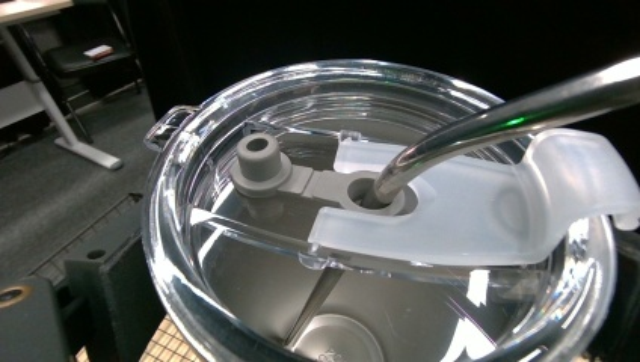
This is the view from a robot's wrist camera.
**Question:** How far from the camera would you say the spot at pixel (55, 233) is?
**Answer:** Approx. 133.4 cm

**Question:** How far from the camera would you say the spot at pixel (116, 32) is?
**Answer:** Approx. 200.1 cm

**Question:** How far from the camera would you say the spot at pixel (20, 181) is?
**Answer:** Approx. 158.8 cm

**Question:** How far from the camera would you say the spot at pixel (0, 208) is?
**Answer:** Approx. 144.5 cm

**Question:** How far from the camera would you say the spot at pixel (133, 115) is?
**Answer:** Approx. 208.6 cm

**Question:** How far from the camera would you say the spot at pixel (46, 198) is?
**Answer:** Approx. 149.7 cm

